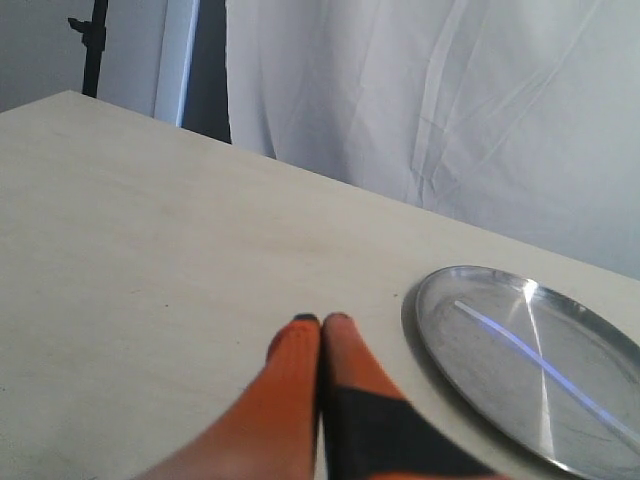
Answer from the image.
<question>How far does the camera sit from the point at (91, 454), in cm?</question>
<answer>approx. 25.1 cm</answer>
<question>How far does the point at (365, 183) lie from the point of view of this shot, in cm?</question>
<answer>approx. 77.7 cm</answer>
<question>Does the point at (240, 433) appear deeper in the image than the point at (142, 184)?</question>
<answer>no</answer>
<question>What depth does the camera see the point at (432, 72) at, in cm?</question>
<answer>approx. 69.2 cm</answer>
